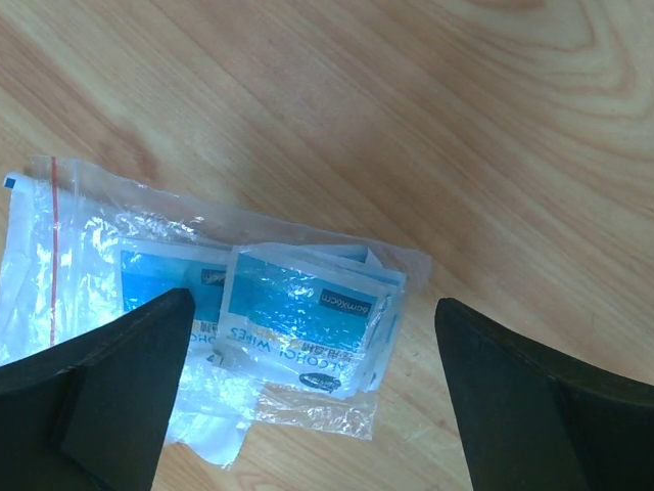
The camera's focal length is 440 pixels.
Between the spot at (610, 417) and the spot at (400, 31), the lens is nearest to the spot at (610, 417).
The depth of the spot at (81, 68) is 14.1 centimetres.
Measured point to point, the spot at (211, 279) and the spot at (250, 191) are 3.3 centimetres apart.
